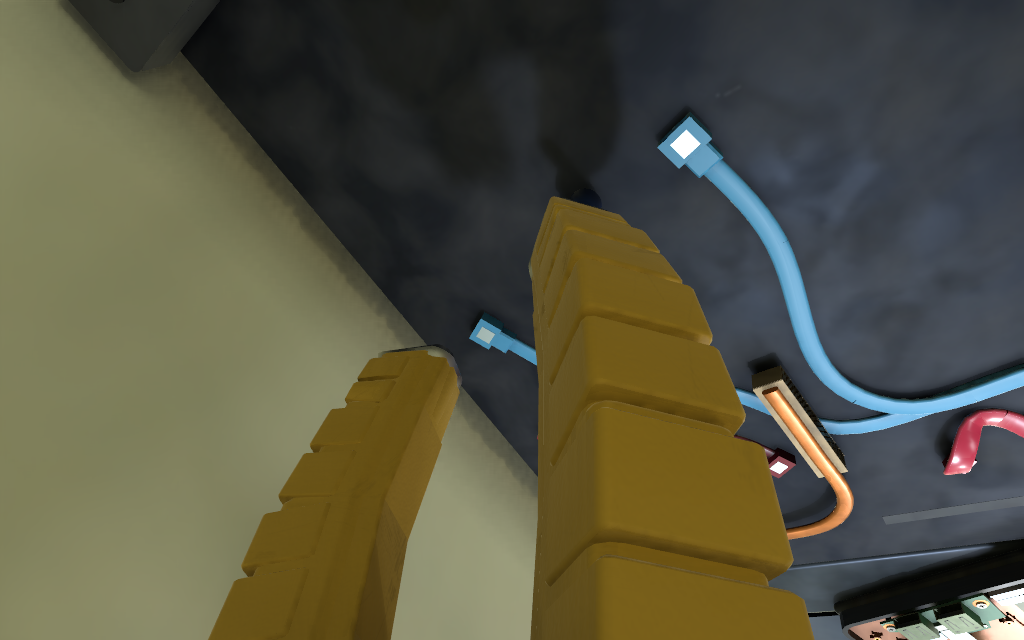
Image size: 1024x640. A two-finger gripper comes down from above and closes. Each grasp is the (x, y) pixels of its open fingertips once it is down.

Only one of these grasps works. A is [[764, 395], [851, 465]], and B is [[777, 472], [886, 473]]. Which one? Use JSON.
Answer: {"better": "B", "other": "too_narrow"}

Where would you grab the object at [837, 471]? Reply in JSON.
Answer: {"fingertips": [[774, 455], [872, 449]]}

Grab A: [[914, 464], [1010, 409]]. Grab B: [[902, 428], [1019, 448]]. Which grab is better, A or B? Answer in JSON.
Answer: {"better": "B", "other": "slips"}

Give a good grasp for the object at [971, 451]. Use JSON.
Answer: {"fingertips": [[917, 428], [1004, 444]]}

